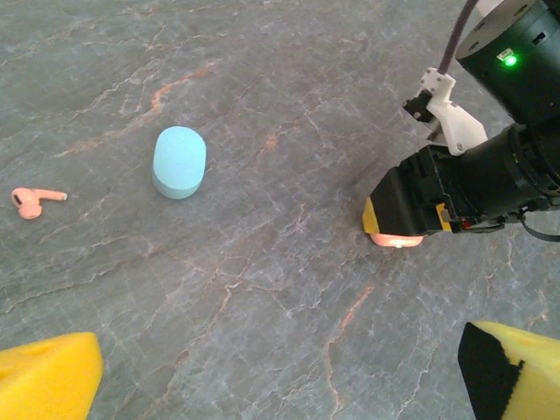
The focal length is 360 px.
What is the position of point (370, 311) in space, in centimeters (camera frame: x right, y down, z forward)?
(8.0, 9.0, 32.4)

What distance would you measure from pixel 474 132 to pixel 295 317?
213mm

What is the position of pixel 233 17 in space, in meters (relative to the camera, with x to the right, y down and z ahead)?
(-0.054, -0.223, 0.412)

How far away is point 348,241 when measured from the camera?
345 mm

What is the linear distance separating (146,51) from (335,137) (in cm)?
20.9

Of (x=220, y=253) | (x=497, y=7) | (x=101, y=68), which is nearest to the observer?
(x=497, y=7)

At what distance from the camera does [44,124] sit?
0.28m

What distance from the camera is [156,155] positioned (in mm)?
279

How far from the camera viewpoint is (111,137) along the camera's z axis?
0.972 feet

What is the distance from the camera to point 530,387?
2.65 inches

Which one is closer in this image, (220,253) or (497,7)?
(497,7)

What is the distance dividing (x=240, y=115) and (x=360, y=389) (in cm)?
26.8

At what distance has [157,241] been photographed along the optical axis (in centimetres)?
27.7

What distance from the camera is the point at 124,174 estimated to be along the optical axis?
28.8cm

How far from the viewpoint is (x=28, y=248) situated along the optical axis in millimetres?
241

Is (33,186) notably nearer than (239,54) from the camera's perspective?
Yes

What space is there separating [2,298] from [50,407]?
0.657 feet

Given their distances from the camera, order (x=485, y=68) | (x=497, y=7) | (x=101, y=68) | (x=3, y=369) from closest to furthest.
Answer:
(x=3, y=369) < (x=485, y=68) < (x=497, y=7) < (x=101, y=68)

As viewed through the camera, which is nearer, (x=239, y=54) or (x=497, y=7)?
(x=497, y=7)

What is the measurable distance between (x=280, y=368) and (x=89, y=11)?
36.7 centimetres

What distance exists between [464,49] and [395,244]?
178 millimetres

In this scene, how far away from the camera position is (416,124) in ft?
1.51

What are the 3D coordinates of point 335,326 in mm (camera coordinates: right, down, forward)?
(46, 98, 305)
